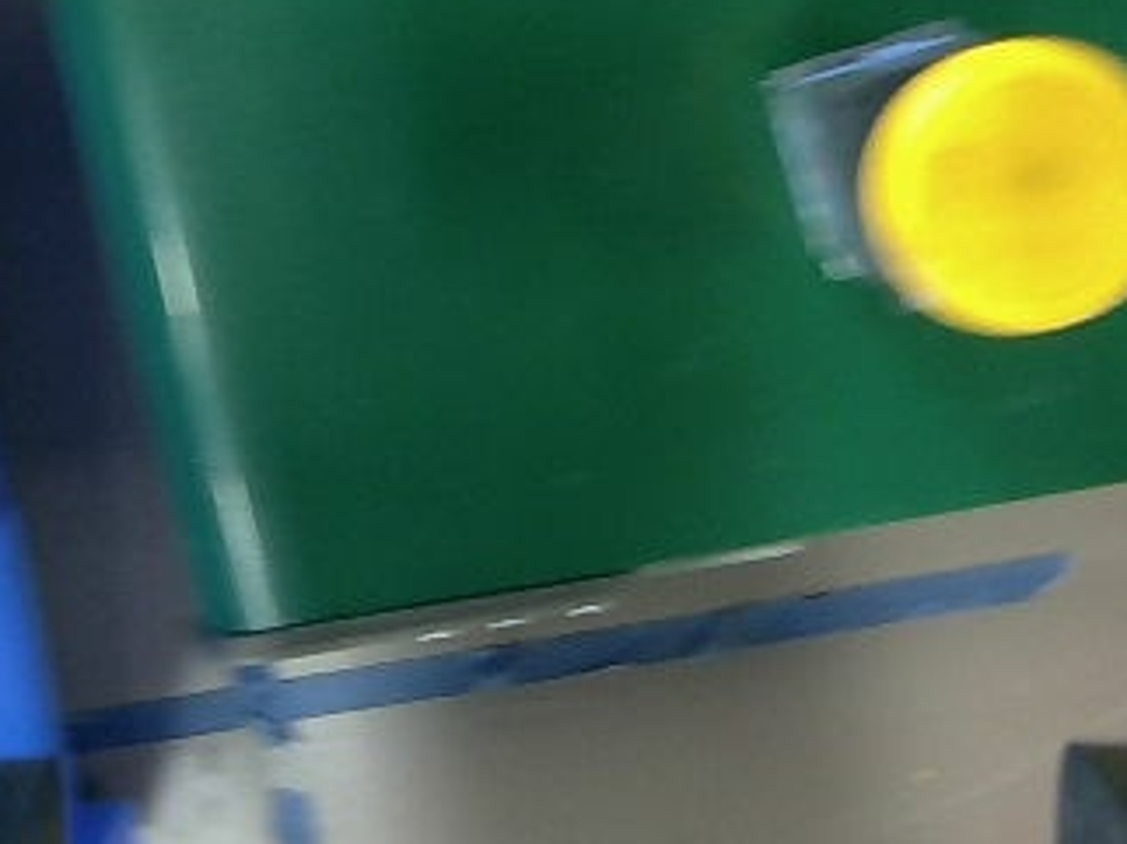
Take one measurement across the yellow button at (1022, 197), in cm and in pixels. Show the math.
Real size ≈ 4.4 cm
Endpoints: (1022, 40), (1022, 334)
Apparent size = 334 − 40 = 294 px
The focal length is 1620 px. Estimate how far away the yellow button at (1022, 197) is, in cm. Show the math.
Distance from the camera = focal length × real size ÷ apparent size = 1620 × 4.4 ÷ 294 = 24.2 cm
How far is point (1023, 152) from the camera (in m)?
0.242
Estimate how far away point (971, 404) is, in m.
0.287
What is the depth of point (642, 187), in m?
0.284
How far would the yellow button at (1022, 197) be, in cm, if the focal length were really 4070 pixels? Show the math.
Distance from the camera = focal length × real size ÷ apparent size = 4070 × 4.4 ÷ 294 = 60.9 cm
